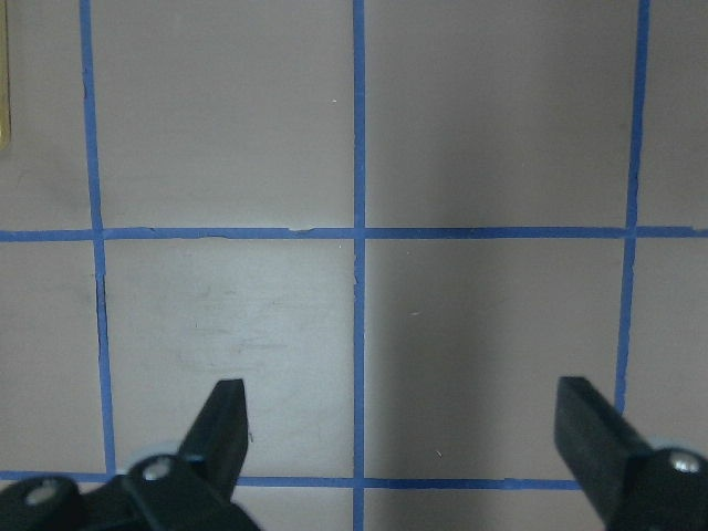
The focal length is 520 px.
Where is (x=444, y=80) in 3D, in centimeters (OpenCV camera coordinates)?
(6.9, -15.7, 44.2)

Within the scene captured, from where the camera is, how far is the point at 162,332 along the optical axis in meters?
0.48

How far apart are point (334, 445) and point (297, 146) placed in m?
0.28

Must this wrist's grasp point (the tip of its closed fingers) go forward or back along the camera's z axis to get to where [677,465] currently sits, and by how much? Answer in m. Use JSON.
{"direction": "back", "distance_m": 0.063}

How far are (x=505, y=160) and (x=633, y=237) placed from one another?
5.18 inches

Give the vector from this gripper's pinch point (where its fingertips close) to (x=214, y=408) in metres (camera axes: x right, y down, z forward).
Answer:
(-0.048, -0.003, -0.034)

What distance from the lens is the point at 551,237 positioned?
0.46 metres

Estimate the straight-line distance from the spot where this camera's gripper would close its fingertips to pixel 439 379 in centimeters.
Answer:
32.7

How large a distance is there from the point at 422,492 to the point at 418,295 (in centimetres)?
18.8

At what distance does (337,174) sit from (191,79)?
5.92 inches

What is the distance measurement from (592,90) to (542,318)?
20.1cm

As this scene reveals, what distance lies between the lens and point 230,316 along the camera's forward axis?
473mm

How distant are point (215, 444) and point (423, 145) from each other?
14.65 inches

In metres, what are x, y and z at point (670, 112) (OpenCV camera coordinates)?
(0.262, -0.129, 0.440)

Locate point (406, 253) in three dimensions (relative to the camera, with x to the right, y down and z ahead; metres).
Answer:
(0.039, -0.008, 0.461)

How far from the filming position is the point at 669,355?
18.30 inches

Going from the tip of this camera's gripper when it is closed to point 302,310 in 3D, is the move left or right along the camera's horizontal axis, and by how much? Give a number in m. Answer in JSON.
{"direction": "left", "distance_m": 0.066}

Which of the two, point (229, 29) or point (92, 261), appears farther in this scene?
point (92, 261)

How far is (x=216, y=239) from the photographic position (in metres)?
0.47

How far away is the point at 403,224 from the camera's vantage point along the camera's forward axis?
0.46 metres

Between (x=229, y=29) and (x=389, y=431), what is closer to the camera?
(x=229, y=29)

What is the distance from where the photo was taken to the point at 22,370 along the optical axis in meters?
0.48

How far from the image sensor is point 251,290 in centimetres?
46.9

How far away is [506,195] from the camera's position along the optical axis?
1.483 feet

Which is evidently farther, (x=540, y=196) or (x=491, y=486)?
(x=491, y=486)
